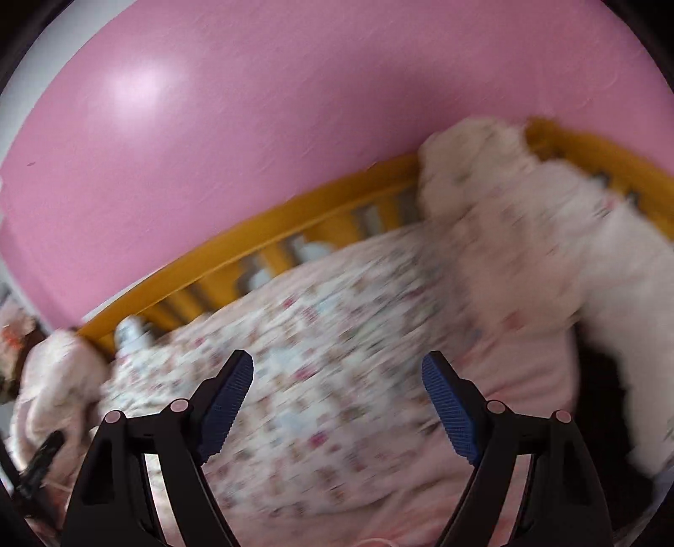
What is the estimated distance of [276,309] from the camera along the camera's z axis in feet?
1.608

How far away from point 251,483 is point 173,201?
545 mm

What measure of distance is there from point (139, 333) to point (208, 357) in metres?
0.219

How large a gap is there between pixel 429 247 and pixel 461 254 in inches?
3.90

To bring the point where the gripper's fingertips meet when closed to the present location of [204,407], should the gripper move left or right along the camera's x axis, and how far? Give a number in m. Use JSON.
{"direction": "left", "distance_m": 0.045}

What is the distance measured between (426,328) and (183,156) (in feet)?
1.778

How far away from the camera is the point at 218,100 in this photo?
34.8 centimetres

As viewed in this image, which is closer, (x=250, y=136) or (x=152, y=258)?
(x=250, y=136)

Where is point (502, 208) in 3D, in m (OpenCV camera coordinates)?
(0.250, -0.109, 0.317)

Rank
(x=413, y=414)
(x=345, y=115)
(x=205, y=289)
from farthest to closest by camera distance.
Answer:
(x=205, y=289), (x=345, y=115), (x=413, y=414)

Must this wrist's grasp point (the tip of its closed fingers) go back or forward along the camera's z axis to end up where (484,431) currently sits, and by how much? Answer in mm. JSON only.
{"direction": "back", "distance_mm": 71}

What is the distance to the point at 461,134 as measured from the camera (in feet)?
1.216

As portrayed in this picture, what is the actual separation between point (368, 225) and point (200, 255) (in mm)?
368

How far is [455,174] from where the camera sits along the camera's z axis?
0.399 metres

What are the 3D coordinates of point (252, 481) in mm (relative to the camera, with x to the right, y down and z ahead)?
(-125, 298, 275)

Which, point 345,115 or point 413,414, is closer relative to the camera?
point 413,414

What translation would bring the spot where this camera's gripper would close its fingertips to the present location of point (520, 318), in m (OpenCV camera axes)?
(0.202, 0.006, 0.100)

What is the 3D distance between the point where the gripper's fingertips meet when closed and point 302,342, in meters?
0.304

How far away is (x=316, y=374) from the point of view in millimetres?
383

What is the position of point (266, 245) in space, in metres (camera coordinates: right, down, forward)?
(-0.148, -0.072, 0.512)

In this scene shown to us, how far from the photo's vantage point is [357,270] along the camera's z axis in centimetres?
48.9

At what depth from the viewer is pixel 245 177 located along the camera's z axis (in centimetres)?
45.8

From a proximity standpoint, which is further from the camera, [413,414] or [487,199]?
[487,199]

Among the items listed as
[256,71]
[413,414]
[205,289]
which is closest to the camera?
[413,414]

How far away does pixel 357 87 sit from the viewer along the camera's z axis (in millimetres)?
388

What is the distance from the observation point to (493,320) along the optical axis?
265mm

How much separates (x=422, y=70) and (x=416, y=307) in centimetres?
48.2
